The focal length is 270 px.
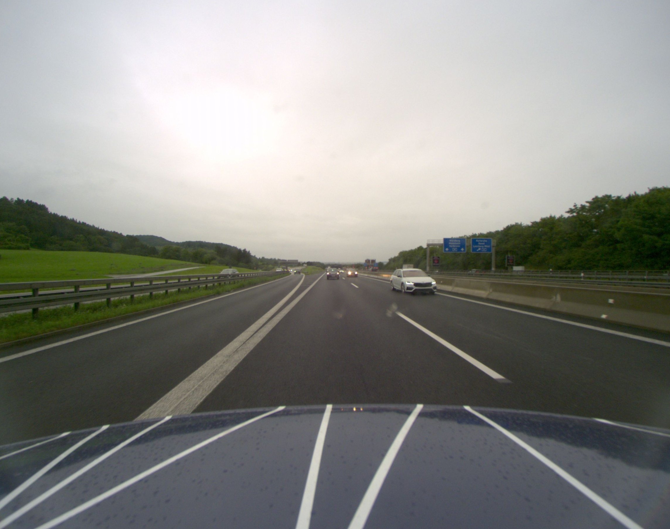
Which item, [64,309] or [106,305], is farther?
[106,305]

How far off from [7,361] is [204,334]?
142 inches

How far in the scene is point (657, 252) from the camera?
35739 millimetres

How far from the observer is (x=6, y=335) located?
252 inches

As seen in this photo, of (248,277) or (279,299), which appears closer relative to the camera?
(279,299)

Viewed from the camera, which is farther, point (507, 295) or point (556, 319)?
point (507, 295)

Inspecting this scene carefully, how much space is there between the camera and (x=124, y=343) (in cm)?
634

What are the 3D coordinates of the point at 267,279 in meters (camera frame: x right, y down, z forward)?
(-9.13, 2.02, 35.47)

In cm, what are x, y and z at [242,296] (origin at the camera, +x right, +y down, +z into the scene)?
(-599, 207, 1704)

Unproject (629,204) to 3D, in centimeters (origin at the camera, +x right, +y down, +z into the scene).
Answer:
(4089, -819, 3830)

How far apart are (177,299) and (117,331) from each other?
19.2 feet

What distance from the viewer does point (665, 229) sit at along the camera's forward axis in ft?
114

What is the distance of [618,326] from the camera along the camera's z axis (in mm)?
6641

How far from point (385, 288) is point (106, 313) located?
16.4m

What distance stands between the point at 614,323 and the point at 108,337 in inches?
510

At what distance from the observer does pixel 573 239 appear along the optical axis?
51180 mm

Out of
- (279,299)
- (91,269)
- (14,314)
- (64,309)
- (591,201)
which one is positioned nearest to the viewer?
(14,314)

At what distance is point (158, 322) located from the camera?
29.2 ft

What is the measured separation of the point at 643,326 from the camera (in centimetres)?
616

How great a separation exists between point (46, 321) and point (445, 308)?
13604mm

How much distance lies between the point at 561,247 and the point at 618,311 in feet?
210

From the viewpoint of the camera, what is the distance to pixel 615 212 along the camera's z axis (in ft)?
146

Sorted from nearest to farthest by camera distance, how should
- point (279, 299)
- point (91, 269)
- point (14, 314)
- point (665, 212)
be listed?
point (14, 314) < point (279, 299) < point (665, 212) < point (91, 269)
